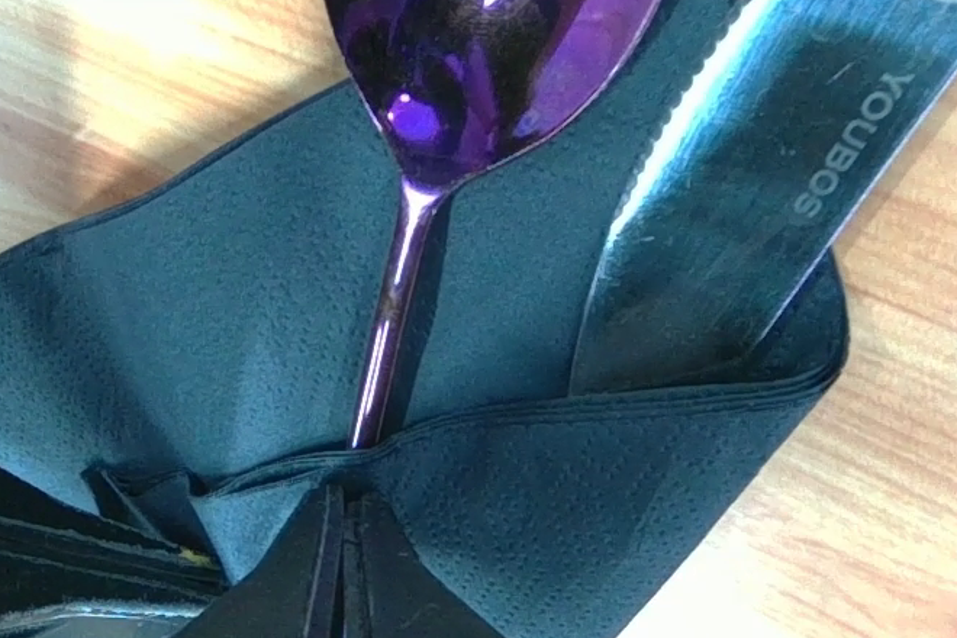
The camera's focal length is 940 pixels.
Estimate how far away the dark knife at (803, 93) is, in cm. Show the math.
Physical span ≈ 2.1 cm
Edge pixels: (725, 34), (892, 160)
Apparent span = √((892 - 725)² + (160 - 34)²) = 209 px
Depth = focal length × physical span / apparent span = 940 × 2.1 / 209 = 9.4 cm
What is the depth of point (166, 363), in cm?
15.5
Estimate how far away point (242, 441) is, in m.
0.155
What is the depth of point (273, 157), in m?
0.126
